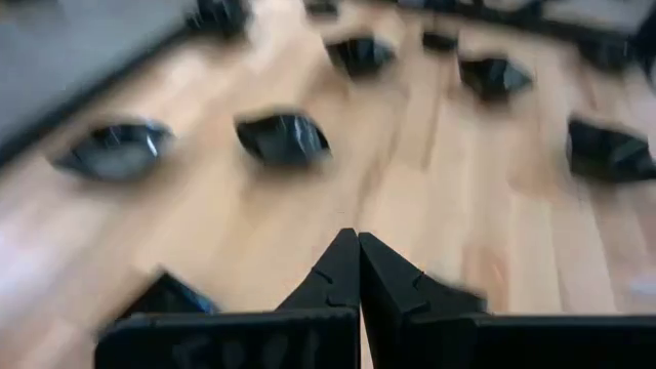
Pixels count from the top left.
### Distance of the spot at (300,303) from camera < 2.7 centimeters?
1) Yes
2) No
2) No

### What's the camera's distance to the spot at (421,164)?
1) 8.3 centimeters
2) 16.7 centimeters
3) 4.1 centimeters
4) 33.7 centimeters
4) 33.7 centimeters

### what is distance between the spot at (300,303) and the spot at (421,164)
1) 19.2 centimeters
2) 12.5 centimeters
3) 29.6 centimeters
3) 29.6 centimeters

